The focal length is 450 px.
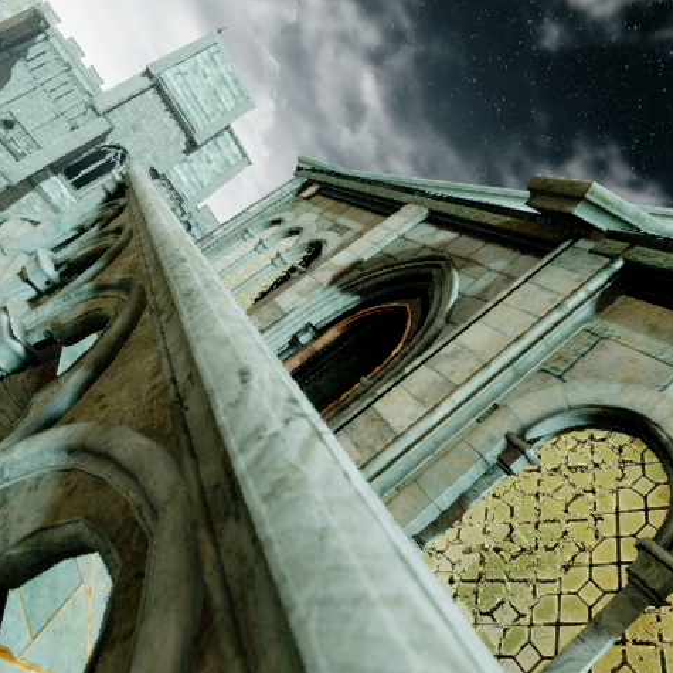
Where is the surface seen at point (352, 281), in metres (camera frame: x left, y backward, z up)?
(-0.19, -5.40, 0.68)

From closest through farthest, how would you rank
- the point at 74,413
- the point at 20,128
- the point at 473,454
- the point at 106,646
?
1. the point at 106,646
2. the point at 74,413
3. the point at 473,454
4. the point at 20,128

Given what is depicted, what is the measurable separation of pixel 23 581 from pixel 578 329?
3.66 m

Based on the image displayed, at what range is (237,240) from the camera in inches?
349

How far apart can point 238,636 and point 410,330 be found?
13.9ft

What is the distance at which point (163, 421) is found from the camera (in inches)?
33.8

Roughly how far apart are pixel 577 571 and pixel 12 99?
228ft

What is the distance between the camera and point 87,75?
5702 centimetres

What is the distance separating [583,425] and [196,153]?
33638 millimetres

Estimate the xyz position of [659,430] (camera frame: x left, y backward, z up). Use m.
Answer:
(-1.91, -2.74, -0.54)

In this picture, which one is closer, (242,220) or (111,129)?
(242,220)

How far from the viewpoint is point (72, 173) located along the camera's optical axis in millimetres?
36702

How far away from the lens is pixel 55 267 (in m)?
2.52

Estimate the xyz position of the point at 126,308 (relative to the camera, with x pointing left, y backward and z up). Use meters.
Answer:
(0.61, -1.31, 0.09)

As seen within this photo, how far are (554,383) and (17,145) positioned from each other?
35.2m

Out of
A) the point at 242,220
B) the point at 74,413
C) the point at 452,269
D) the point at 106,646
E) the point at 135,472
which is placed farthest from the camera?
the point at 242,220

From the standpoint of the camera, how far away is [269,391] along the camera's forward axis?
0.54m

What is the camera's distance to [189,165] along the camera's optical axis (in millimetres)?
31144

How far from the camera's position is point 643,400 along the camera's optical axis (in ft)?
9.58

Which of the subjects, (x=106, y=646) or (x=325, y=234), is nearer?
(x=106, y=646)

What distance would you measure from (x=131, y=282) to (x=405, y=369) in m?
2.69

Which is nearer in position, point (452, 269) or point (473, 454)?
point (473, 454)

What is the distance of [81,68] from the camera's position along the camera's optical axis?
56452 mm
